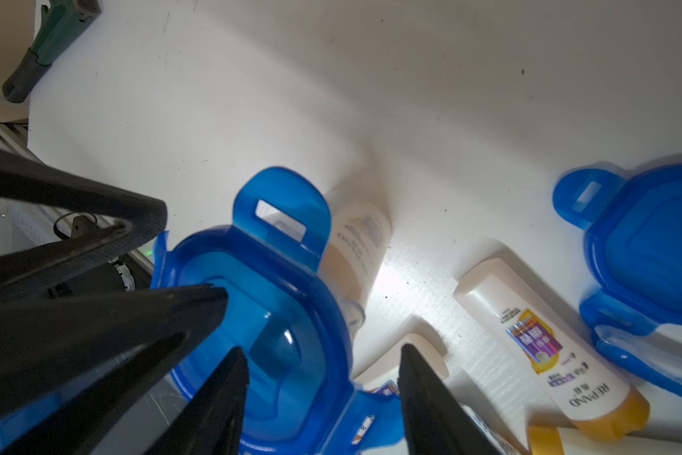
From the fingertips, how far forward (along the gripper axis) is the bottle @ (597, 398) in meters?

0.038 meters

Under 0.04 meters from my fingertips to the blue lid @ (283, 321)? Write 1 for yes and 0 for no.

1

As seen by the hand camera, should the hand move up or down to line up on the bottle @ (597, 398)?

down

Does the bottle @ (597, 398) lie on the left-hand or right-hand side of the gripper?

right

